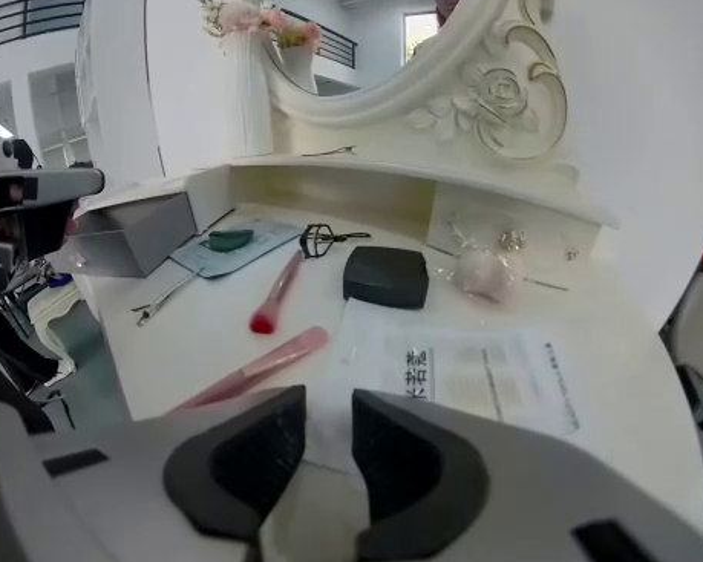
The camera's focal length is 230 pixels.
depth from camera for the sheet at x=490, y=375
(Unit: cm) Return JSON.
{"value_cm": 12.2}
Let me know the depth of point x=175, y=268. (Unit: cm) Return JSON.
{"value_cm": 21.2}
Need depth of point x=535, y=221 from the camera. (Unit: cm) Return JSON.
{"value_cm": 18.0}
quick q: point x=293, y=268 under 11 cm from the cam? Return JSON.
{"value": false}
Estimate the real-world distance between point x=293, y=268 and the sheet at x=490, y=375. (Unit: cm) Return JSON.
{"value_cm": 17.7}
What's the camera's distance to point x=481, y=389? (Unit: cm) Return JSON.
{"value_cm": 11.5}
